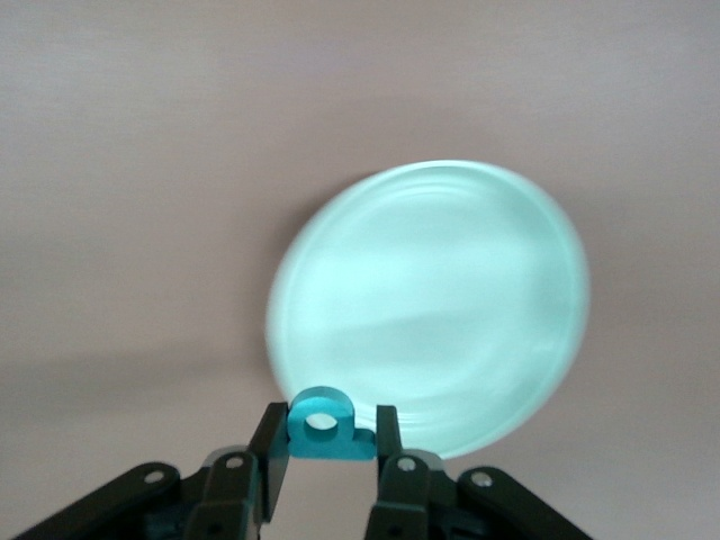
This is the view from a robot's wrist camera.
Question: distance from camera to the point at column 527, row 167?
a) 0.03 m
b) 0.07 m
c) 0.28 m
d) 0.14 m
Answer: c)

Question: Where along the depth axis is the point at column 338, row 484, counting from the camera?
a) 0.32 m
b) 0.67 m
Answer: a)

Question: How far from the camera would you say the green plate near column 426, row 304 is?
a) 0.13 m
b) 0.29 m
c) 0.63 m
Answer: b)

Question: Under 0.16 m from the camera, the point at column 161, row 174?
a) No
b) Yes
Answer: a)

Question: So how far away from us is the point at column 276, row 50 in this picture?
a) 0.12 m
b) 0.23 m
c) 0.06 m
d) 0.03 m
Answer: b)

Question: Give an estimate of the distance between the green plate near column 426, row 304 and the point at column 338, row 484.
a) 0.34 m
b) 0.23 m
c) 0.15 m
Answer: c)

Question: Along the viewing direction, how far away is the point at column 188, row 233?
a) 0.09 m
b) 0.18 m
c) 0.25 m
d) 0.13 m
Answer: c)

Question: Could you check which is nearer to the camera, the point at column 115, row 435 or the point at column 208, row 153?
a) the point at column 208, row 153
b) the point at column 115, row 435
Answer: a)

